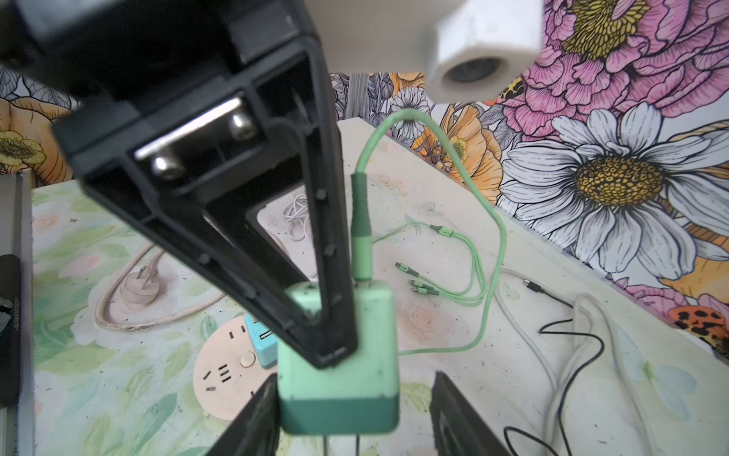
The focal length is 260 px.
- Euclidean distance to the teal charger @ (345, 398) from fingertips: 1.4 cm
